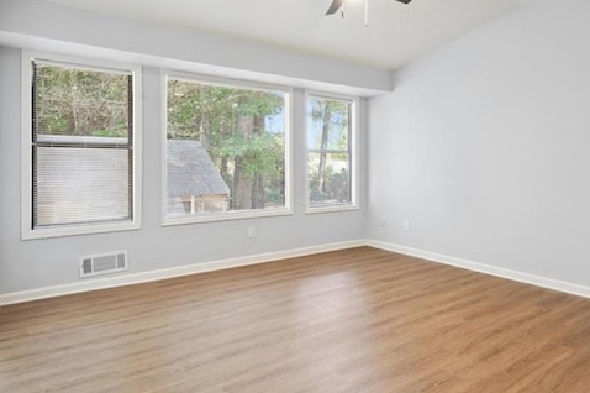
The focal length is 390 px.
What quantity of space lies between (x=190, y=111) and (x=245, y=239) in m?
1.63

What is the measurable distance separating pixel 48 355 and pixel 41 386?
0.42 metres

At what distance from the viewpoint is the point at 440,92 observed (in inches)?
189

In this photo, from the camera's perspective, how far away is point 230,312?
10.9 ft

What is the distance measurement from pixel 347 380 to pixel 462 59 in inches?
154

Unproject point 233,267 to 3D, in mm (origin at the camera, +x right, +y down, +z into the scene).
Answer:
(-712, 838, 4742)

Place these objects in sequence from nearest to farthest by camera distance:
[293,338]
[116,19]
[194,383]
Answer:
[194,383], [293,338], [116,19]

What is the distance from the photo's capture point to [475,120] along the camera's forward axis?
441cm

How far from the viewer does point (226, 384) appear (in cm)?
222

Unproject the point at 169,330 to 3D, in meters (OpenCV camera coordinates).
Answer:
(-0.91, 0.98, 2.98)

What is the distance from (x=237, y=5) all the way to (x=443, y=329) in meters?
3.30

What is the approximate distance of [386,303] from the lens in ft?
11.3

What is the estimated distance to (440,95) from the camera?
4.80m

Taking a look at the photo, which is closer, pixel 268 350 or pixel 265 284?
pixel 268 350

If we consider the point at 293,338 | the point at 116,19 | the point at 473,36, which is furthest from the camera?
the point at 473,36

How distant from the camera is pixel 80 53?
150 inches

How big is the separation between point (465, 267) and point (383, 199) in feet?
5.18

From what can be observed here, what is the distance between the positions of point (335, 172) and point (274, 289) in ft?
7.96

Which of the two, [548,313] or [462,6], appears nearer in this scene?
[548,313]

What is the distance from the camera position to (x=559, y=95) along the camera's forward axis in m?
3.63

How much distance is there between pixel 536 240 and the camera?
3885 mm

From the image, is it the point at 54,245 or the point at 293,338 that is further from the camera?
the point at 54,245

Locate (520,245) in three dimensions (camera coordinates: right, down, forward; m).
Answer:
(2.40, 0.52, 4.03)
